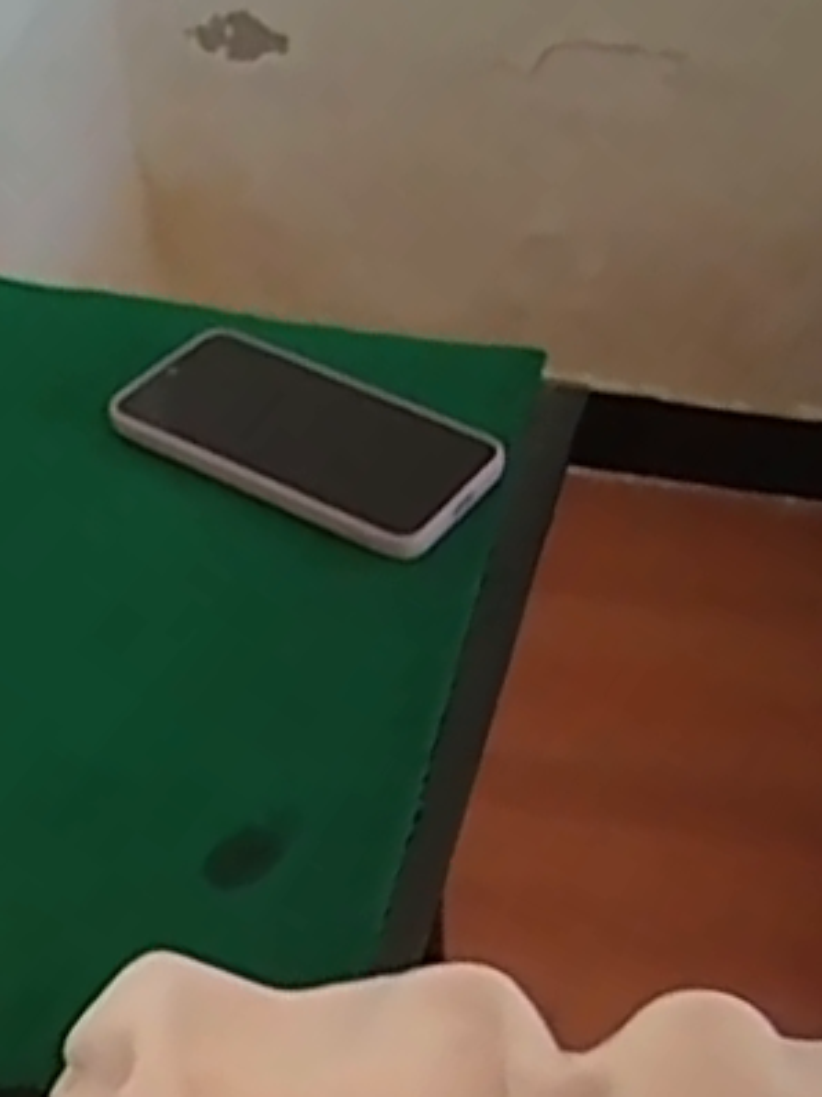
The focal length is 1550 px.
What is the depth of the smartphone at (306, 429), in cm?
65.4
